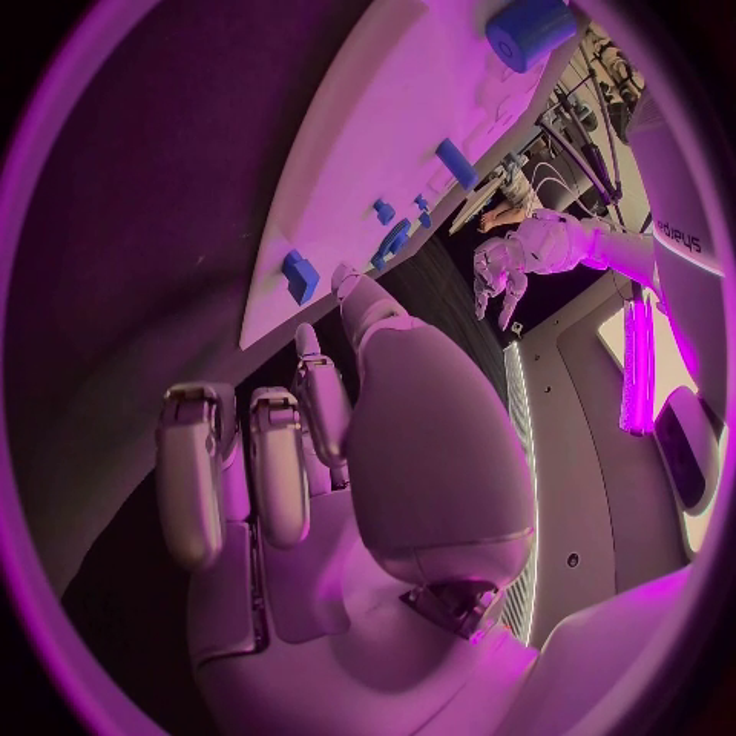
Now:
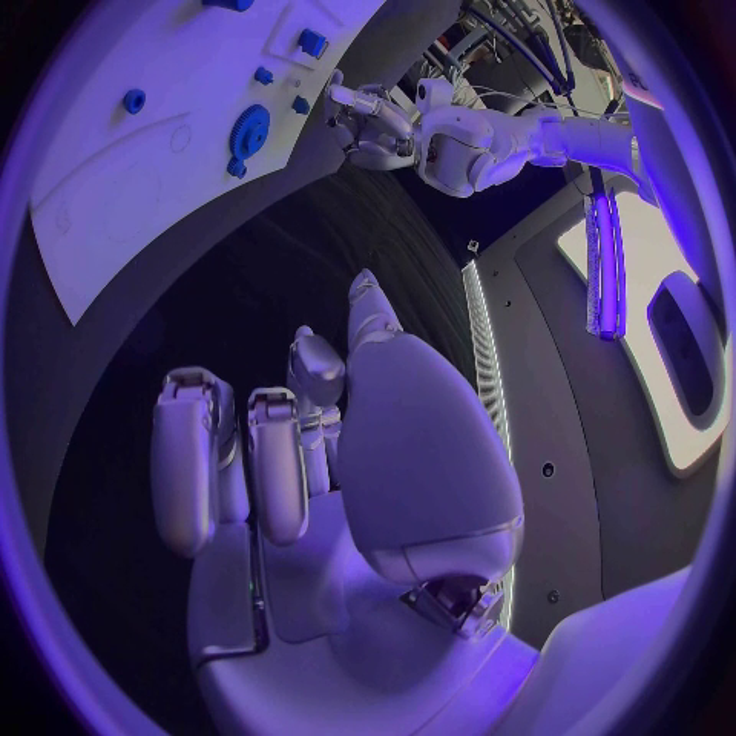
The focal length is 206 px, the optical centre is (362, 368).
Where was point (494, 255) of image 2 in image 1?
[536, 339]
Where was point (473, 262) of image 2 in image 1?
[514, 343]
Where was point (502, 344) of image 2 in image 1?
[539, 430]
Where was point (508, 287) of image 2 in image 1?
[548, 373]
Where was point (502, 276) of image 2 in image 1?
[543, 361]
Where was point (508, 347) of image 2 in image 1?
[544, 433]
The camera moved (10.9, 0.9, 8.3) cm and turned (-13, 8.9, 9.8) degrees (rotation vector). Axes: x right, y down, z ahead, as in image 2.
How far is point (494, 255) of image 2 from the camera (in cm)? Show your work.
Match in image 1: (536, 339)
Lens distortion: too large to triangulate
Estimated depth ≈ 218.5 cm
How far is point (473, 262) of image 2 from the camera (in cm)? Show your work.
Match in image 1: (514, 343)
Lens distortion: too large to triangulate
Estimated depth ≈ 244.3 cm
